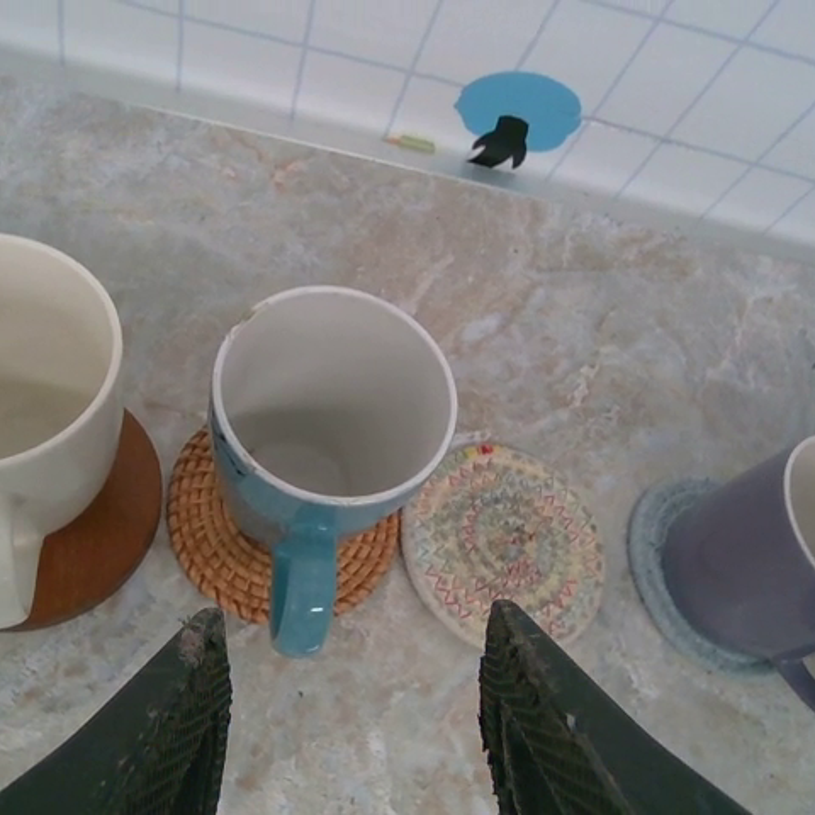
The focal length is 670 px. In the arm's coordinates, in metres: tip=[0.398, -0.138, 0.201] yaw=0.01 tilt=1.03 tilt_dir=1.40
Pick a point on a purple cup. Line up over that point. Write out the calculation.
Purple cup: pixel (783, 544)
Spot straight below the gripper: (217, 736)
Gap right in the image ≈ 0.212 m
Gap up in the image ≈ 0.066 m
Image right, in the arm's axes = (cos(yaw), sin(yaw)) = (cos(0.01), sin(0.01)) = (1.000, 0.010)
Image up, in the arm's axes = (-sin(yaw), cos(yaw)) = (-0.010, 1.000)
Move = gap right * image right + gap up * image up = 0.212 * (1.000, 0.010) + 0.066 * (-0.010, 1.000) = (0.211, 0.068) m
Target = tip + move = (0.398, -0.138) + (0.211, 0.068) = (0.609, -0.070) m
Distance to move = sqrt(0.211^2 + 0.068^2) = 0.222 m
Lined up before the move (within 0.02 m)? 0.222 >= 0.02, so no
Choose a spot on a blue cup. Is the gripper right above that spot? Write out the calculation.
Blue cup: pixel (333, 408)
Spot straight below the gripper: (217, 736)
Gap right in the image ≈ 0.033 m
Gap up in the image ≈ 0.125 m
Image right, in the arm's axes = (cos(yaw), sin(yaw)) = (cos(0.01), sin(0.01)) = (1.000, 0.010)
Image up, in the arm's axes = (-sin(yaw), cos(yaw)) = (-0.010, 1.000)
Move = gap right * image right + gap up * image up = 0.033 * (1.000, 0.010) + 0.125 * (-0.010, 1.000) = (0.032, 0.125) m
Target = tip + move = (0.398, -0.138) + (0.032, 0.125) = (0.430, -0.013) m
Distance to move = sqrt(0.032^2 + 0.125^2) = 0.129 m
Lined up (within 0.02 m)? 0.129 >= 0.02, so no
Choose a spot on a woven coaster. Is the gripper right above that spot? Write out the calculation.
Woven coaster: pixel (503, 540)
Spot straight below the gripper: (217, 736)
Gap right in the image ≈ 0.130 m
Gap up in the image ≈ 0.088 m
Image right, in the arm's axes = (cos(yaw), sin(yaw)) = (cos(0.01), sin(0.01)) = (1.000, 0.010)
Image up, in the arm's axes = (-sin(yaw), cos(yaw)) = (-0.010, 1.000)
Move = gap right * image right + gap up * image up = 0.130 * (1.000, 0.010) + 0.088 * (-0.010, 1.000) = (0.129, 0.089) m
Target = tip + move = (0.398, -0.138) + (0.129, 0.089) = (0.527, -0.049) m
Distance to move = sqrt(0.129^2 + 0.089^2) = 0.157 m
Lined up (within 0.02 m)? 0.157 >= 0.02, so no
